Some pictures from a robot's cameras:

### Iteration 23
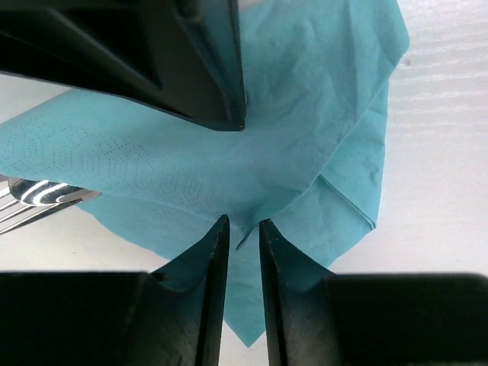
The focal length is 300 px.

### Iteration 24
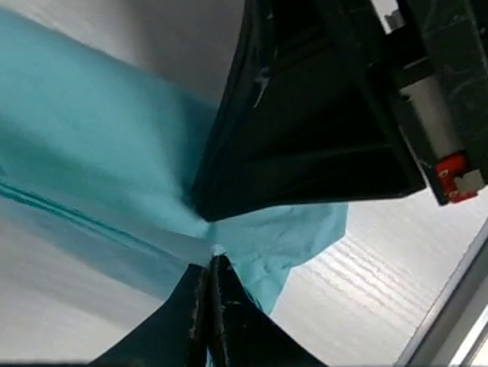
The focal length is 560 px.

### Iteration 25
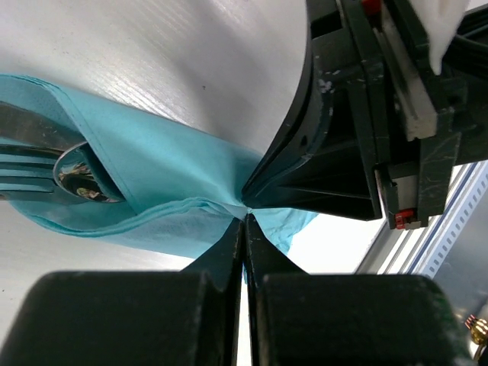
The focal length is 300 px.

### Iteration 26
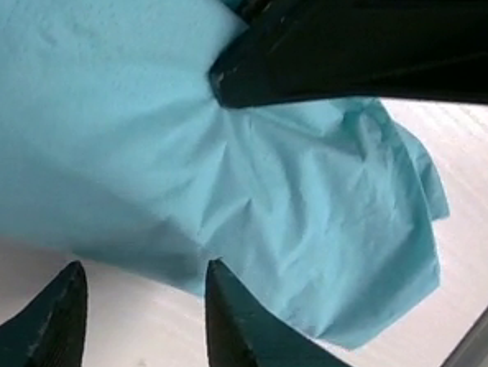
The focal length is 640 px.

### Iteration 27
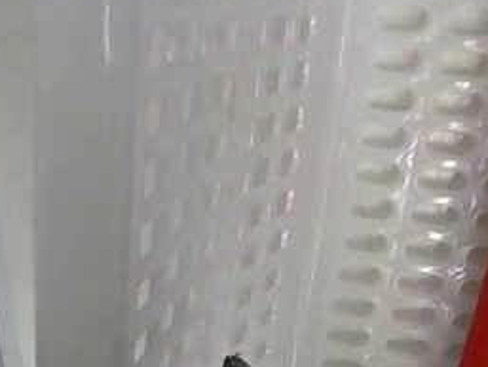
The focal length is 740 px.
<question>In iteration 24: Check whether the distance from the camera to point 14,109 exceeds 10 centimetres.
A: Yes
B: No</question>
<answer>A</answer>
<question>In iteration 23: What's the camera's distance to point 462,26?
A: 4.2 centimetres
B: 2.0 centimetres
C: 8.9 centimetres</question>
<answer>C</answer>
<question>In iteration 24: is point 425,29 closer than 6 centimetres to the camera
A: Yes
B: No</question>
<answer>B</answer>
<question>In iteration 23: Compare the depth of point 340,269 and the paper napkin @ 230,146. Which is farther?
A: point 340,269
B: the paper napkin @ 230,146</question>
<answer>A</answer>
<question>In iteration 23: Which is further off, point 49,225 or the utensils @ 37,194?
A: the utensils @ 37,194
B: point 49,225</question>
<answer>B</answer>
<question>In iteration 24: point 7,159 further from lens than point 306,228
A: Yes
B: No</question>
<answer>B</answer>
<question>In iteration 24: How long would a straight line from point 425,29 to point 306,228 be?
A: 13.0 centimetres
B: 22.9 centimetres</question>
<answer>A</answer>
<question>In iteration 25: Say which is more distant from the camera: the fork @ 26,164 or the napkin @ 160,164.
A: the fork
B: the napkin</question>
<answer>B</answer>
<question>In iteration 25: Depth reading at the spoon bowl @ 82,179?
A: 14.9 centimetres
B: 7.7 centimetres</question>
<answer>A</answer>
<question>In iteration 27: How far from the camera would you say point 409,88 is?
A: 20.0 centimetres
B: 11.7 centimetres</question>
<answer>A</answer>
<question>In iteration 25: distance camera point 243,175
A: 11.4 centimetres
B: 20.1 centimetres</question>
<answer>B</answer>
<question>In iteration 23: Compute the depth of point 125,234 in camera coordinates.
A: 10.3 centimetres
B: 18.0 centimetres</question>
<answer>B</answer>
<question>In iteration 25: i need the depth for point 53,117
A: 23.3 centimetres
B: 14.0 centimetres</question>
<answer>B</answer>
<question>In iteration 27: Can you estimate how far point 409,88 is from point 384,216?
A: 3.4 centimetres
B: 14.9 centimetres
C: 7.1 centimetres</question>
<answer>A</answer>
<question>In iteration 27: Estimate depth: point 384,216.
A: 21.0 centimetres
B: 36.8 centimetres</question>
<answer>A</answer>
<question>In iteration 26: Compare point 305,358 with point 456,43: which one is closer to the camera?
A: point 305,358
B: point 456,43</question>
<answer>A</answer>
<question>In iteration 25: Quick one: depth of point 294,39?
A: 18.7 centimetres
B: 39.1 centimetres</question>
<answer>A</answer>
